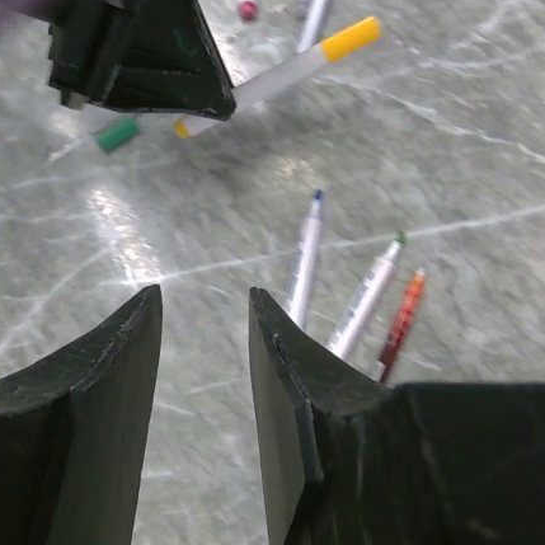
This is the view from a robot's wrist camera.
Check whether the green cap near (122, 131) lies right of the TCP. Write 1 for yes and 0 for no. 0
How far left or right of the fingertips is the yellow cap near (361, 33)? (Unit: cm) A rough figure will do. Approximately 8 centimeters to the right.
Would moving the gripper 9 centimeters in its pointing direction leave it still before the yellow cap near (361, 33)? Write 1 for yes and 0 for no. 1
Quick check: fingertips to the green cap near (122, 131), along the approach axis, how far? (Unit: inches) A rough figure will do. 8 inches in the pointing direction.
